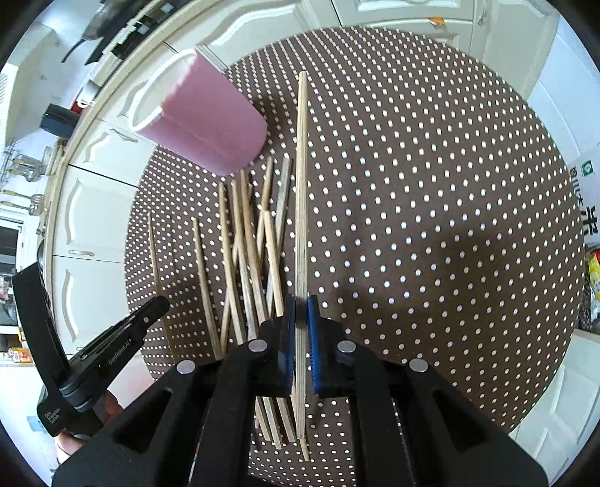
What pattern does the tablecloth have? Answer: White dots on dark brown
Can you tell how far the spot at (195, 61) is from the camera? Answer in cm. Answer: 10.4
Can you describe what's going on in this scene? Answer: A gripper holds a long, thin wooden stick upright in the view over a round table in a kitchen. More sticks lie loosely on the dotted tablecloth near a pink cup tipped on its side. Pale cabinets surround the table, and a second black gripper device is visible at the left.
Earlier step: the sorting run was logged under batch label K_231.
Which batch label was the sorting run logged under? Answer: K_231
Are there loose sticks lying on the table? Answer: Yes, several thin wooden sticks are lying on the table.
